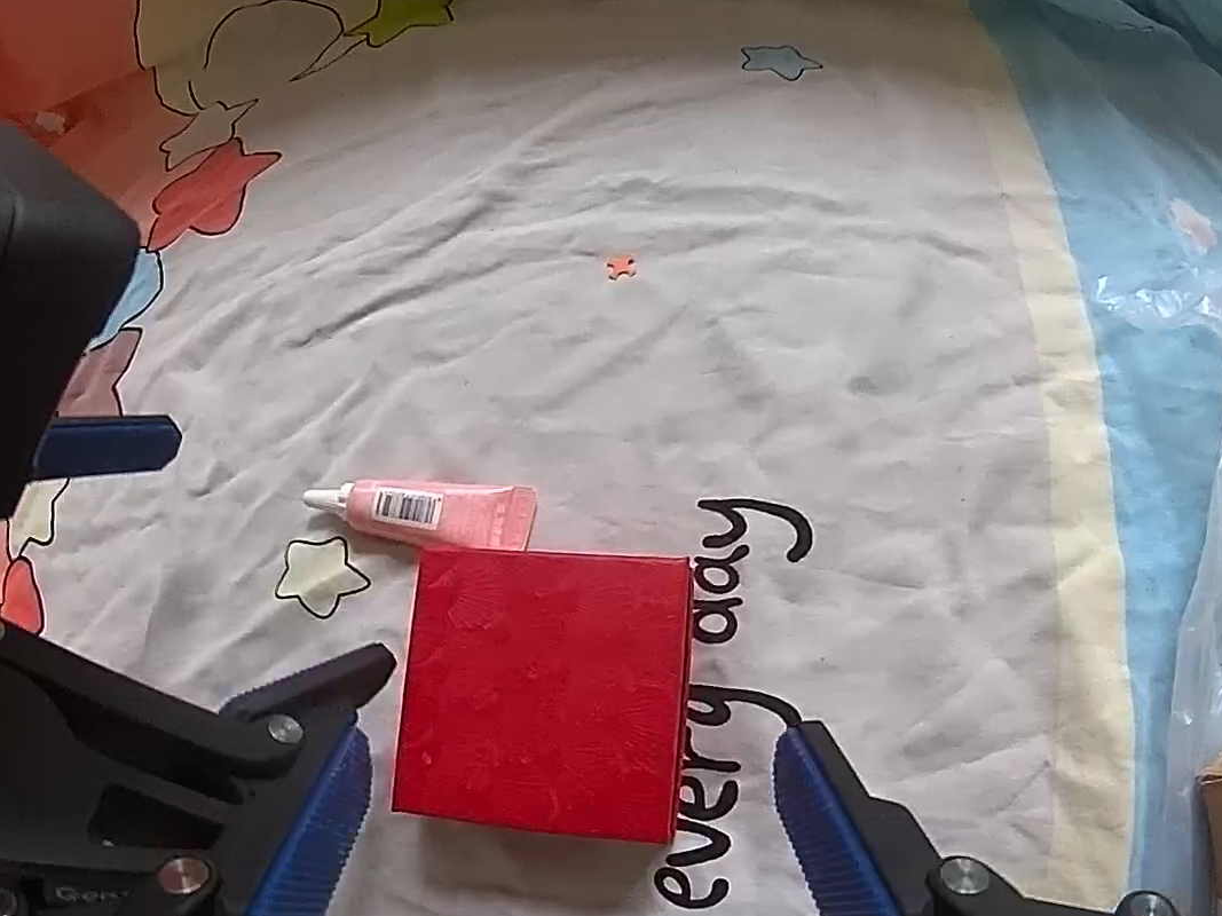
gripper opening for the red box at x=544, y=692:
6.8 cm
